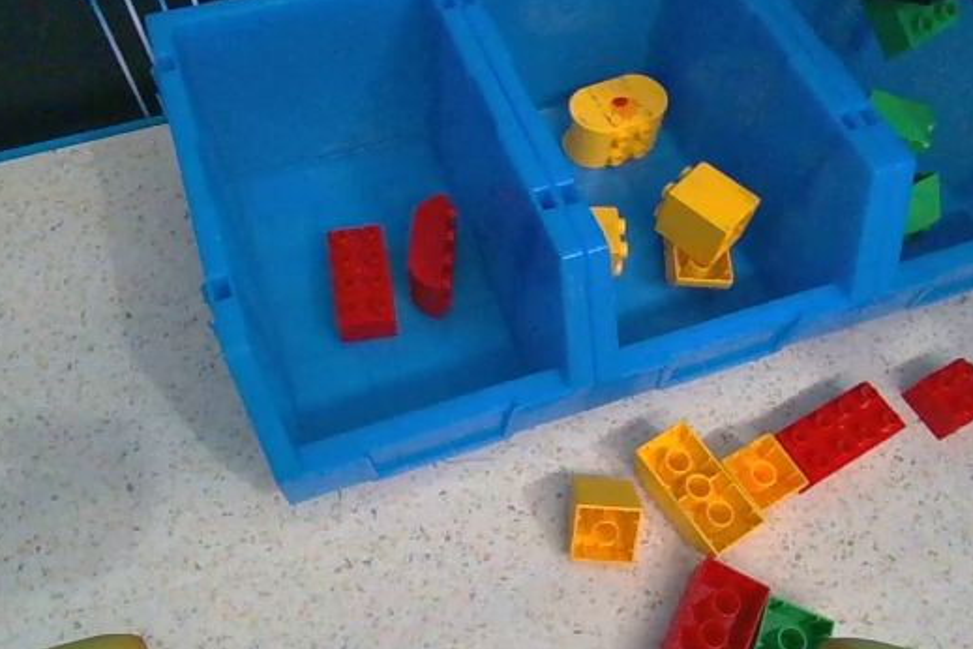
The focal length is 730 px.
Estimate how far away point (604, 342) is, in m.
0.331
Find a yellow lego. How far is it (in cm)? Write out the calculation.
Location: (700, 496)
Edge pixels: (654, 439), (736, 541)
Apparent span = sqrt((736 - 654)^2 + (541 - 439)^2) = 131 px
True span ≈ 6.3 cm
Depth = focal length * true span / apparent span = 730 * 6.3 / 131 = 35.1 cm
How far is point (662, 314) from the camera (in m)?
0.420
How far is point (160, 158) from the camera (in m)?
0.465
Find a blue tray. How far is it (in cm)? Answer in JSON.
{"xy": [342, 100], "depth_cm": 42.6}
